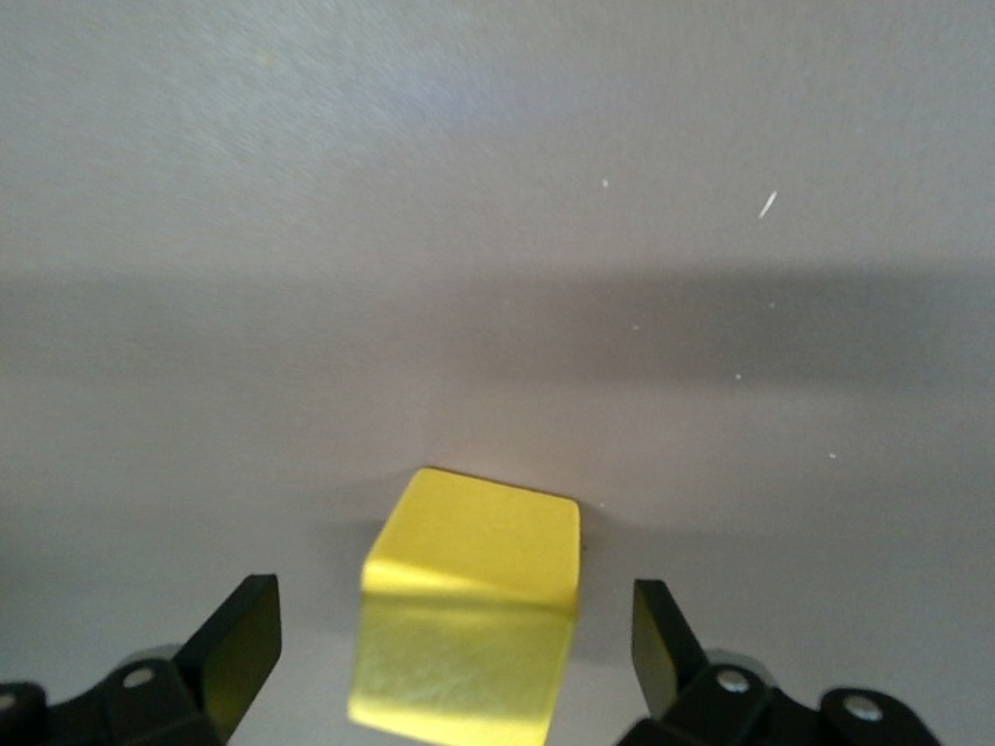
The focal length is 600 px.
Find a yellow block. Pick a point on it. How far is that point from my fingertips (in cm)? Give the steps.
Where the fingertips would meet: at (461, 594), depth ≈ 16.4 cm
Yellow block: at (474, 623), depth ≈ 13.4 cm
Forward = object depth - fingertip depth = 13.4 - 16.4 = -3.0 cm
Right of the fingertips ≈ 0.5 cm
Down from the fingertips ≈ -0.4 cm
Total distance = √(forward² + right² + down²) = √((-3.0)² + 0.5² + (-0.4)²) = 3.1 cm
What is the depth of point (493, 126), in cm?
14.8
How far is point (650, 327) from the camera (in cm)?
15.8
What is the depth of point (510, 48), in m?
0.143
